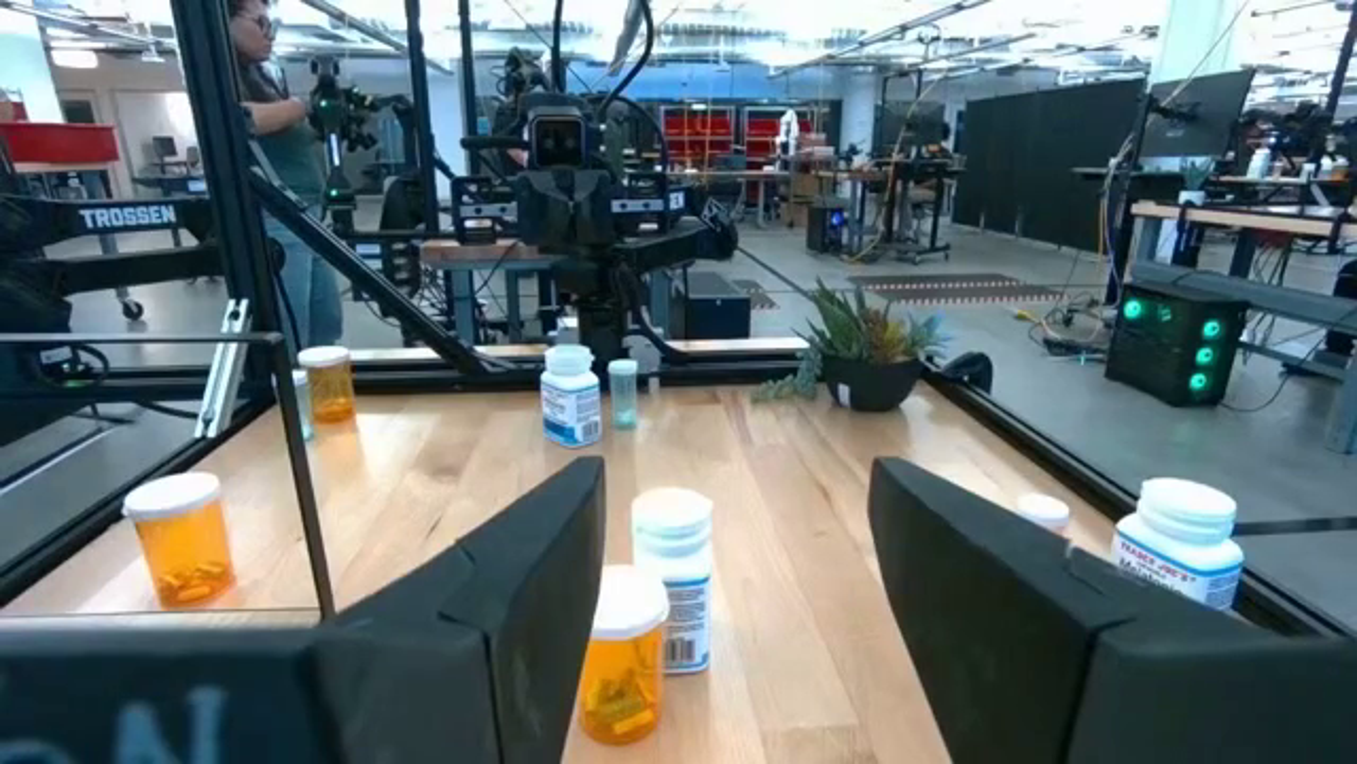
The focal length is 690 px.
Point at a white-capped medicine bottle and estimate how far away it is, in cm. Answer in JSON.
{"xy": [573, 421], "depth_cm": 61.1}
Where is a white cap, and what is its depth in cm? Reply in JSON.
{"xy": [628, 614], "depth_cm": 28.8}
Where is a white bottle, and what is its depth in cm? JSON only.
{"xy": [1175, 550], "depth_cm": 34.1}
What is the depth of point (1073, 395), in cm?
355.3
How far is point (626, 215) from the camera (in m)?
0.607
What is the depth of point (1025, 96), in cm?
488.4
